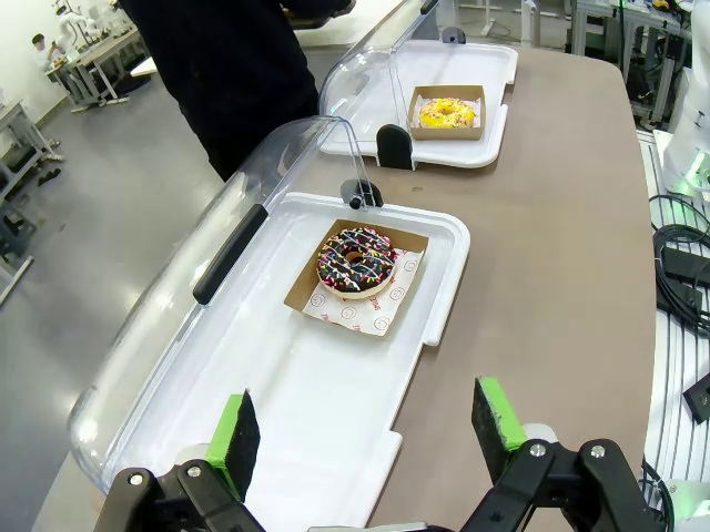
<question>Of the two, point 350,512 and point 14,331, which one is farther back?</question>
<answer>Point 14,331.</answer>
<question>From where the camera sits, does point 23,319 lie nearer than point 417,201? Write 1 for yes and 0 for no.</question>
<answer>0</answer>
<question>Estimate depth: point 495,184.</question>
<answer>Roughly 557 millimetres from the viewpoint.</answer>
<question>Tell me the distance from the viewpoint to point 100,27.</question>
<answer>The camera is 3451 millimetres from point 100,27.</answer>
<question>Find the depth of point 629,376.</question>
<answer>Approximately 356 millimetres.</answer>
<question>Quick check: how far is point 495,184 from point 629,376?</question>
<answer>I get 329 millimetres.</answer>
